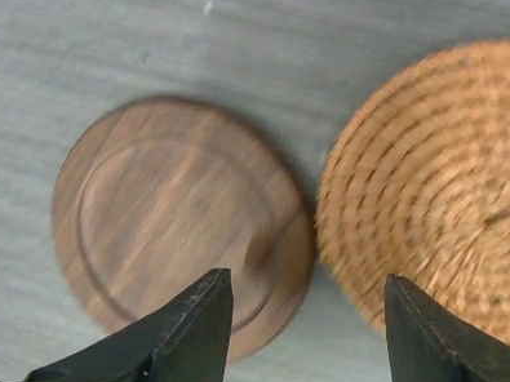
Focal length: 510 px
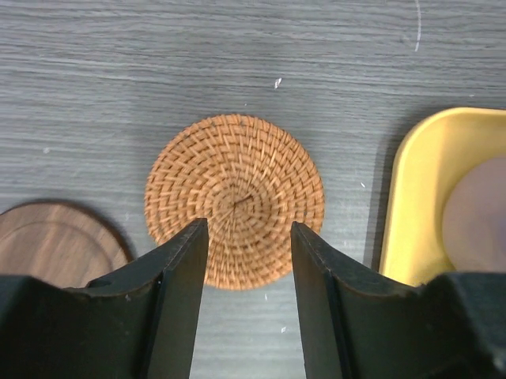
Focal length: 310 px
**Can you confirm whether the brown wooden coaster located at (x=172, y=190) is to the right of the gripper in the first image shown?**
Nope.

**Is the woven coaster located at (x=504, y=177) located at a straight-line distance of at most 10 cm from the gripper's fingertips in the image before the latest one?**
Yep.

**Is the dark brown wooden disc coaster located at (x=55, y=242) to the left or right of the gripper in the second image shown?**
Left.

